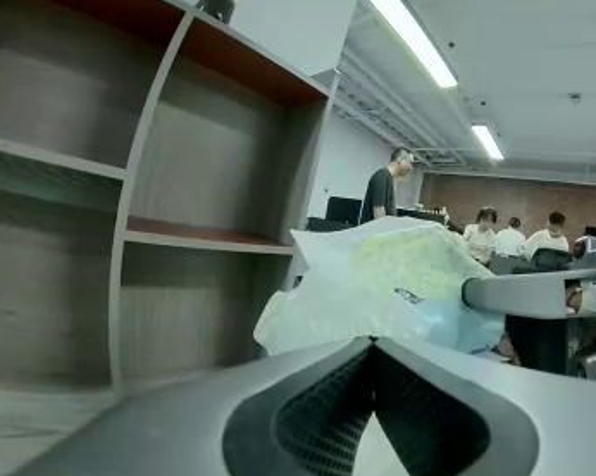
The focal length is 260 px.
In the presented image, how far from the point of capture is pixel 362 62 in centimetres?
239.9

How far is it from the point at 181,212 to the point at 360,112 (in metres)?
3.84

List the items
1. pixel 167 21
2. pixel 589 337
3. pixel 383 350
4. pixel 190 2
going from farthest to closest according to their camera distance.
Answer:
pixel 190 2 → pixel 167 21 → pixel 589 337 → pixel 383 350

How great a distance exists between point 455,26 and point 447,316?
258.0cm

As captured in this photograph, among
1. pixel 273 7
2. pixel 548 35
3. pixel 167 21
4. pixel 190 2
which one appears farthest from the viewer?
pixel 548 35

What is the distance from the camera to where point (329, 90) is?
1.363ft

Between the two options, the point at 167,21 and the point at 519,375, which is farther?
the point at 167,21

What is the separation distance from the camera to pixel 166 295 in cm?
46.1

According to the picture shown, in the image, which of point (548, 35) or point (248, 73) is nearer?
point (248, 73)

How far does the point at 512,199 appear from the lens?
347.8 cm

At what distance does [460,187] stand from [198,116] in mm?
4984

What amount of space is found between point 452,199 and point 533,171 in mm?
1597

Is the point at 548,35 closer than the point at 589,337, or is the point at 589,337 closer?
the point at 589,337

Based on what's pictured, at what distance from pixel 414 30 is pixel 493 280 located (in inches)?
77.54

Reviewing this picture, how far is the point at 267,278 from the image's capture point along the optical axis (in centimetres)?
50.4

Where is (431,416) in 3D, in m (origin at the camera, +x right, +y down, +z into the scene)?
(0.038, 0.059, 0.068)

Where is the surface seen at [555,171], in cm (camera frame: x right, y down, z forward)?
(422.2, -106.2, 286.7)

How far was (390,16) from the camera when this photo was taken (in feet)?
4.22

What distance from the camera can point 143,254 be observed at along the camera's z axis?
16.82 inches

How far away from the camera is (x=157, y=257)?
44.2cm

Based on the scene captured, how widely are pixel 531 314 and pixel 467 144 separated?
4.59 m

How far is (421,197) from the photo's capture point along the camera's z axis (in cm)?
472.4

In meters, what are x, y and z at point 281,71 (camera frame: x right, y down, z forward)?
(-0.038, -0.257, 0.369)
